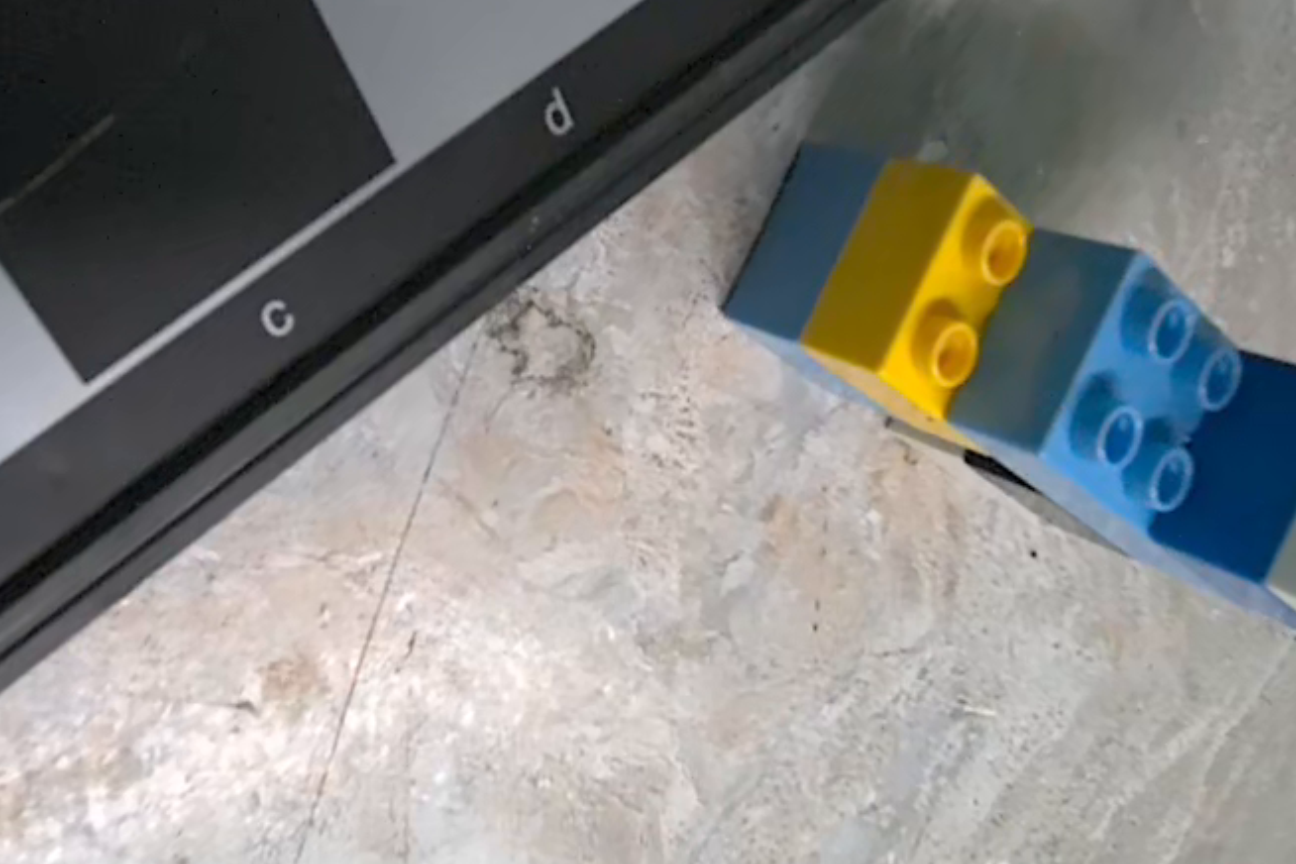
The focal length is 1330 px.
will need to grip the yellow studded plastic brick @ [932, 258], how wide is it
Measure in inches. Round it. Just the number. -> 1
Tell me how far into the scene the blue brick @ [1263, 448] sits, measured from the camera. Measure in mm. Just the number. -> 204
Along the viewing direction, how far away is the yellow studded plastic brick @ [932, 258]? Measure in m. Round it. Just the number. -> 0.20
